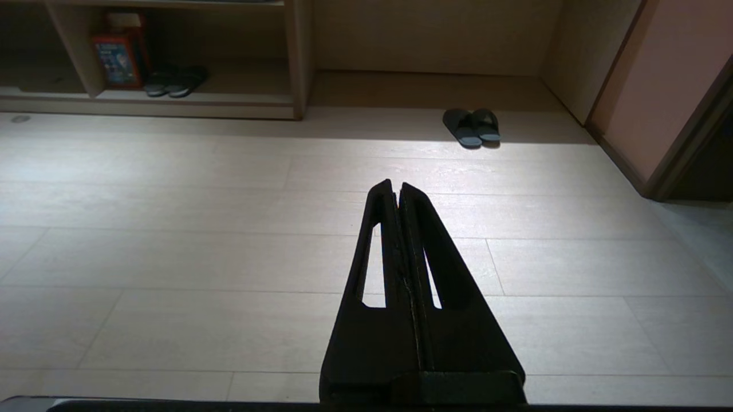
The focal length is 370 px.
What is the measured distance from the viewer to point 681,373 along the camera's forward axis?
766mm

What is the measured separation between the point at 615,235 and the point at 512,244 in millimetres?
322

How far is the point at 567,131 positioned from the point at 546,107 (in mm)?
217

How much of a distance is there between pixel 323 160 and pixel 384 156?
22.0 centimetres

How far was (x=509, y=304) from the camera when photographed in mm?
881

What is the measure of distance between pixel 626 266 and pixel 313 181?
0.94 meters

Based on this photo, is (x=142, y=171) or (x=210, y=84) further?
(x=210, y=84)

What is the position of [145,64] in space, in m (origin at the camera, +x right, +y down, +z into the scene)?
(-0.938, -0.600, 1.543)

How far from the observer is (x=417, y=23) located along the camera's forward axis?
1750 millimetres

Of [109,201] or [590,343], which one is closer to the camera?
[590,343]

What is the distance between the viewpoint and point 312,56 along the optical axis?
5.672 feet

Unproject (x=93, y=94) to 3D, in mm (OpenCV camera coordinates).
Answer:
(-1084, -444, 1442)

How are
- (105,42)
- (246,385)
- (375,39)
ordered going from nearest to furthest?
(246,385), (105,42), (375,39)

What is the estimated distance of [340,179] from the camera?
4.010ft

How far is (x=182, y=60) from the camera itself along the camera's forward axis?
69.13 inches

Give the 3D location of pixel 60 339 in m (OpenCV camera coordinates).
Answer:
(-0.649, 0.281, 0.769)

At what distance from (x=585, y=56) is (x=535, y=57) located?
36.9 cm

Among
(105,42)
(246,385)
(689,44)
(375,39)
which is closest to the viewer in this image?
(246,385)

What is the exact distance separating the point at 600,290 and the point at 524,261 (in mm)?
190

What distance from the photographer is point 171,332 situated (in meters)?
0.79

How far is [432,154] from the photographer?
1355mm

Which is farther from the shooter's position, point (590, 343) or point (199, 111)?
point (199, 111)

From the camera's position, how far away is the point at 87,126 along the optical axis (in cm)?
141.1
